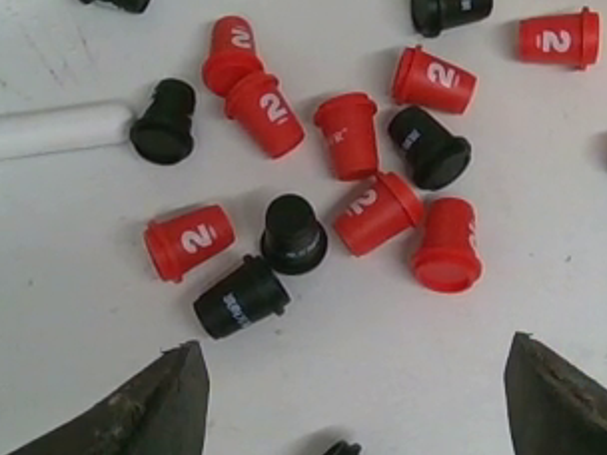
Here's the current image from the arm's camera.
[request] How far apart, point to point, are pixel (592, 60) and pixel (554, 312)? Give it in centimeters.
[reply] 14.8 cm.
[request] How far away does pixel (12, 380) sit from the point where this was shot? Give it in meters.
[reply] 0.416 m.
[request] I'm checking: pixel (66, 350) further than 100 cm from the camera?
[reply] No.
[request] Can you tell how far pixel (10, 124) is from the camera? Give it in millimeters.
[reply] 459 mm.
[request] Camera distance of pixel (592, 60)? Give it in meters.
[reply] 0.447 m.
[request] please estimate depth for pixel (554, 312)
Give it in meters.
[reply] 0.413 m.
